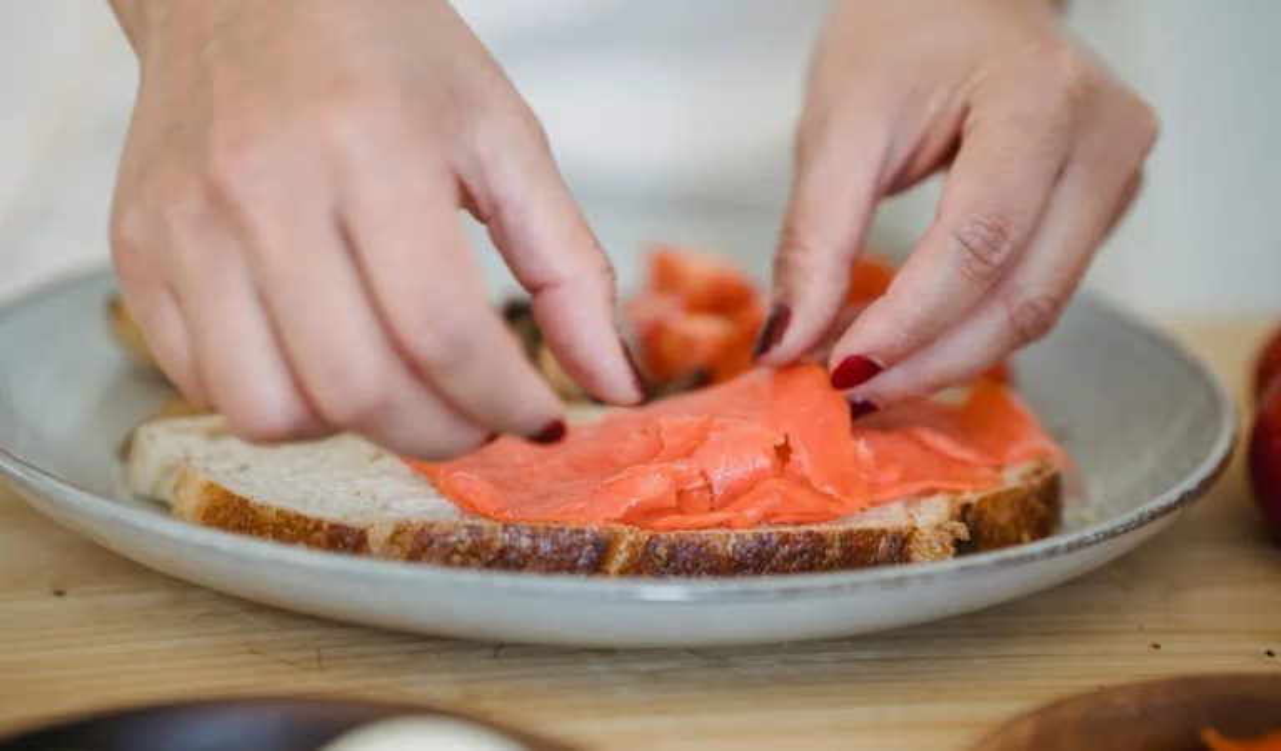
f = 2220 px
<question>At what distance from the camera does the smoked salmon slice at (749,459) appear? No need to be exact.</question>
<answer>49 centimetres</answer>
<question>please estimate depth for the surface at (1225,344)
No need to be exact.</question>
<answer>73 centimetres</answer>
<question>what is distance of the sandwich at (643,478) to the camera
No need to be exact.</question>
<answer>48 centimetres</answer>
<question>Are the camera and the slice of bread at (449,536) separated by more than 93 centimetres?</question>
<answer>No</answer>
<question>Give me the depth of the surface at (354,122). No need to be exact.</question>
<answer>41 centimetres</answer>
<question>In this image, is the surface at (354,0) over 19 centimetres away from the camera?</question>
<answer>Yes</answer>
